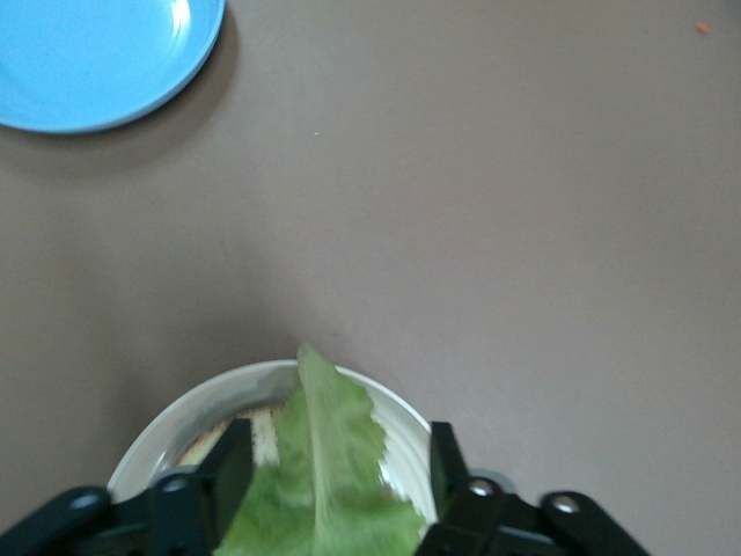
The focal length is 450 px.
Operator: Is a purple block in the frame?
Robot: No
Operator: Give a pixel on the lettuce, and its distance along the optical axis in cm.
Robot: column 330, row 465, 20.3 cm
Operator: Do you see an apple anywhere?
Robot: No
